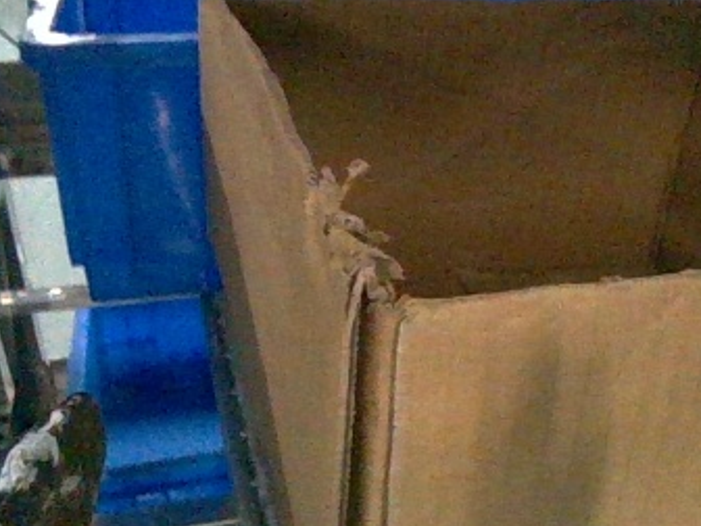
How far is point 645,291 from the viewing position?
17.5 cm

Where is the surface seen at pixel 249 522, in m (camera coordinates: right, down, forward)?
(-0.048, 0.124, 0.410)

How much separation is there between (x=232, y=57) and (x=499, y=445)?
216 mm

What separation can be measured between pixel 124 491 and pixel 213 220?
0.39m

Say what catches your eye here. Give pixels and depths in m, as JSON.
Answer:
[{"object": "box", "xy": [639, 439], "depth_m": 0.197}]

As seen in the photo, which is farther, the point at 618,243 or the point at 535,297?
the point at 618,243

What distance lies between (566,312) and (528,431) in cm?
3.1

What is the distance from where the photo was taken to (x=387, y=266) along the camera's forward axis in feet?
0.58

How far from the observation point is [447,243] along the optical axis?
0.53 meters

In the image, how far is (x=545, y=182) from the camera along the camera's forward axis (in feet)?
1.74

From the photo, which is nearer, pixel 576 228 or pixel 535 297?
pixel 535 297

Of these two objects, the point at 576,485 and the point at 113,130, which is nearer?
the point at 576,485

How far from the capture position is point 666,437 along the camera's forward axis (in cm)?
20.0

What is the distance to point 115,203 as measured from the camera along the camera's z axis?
1.718 ft

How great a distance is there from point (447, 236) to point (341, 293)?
1.162 ft

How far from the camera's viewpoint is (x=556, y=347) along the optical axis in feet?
0.58

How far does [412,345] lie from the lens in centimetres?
16.6

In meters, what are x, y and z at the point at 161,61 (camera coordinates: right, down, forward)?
(-0.104, -0.113, 0.471)
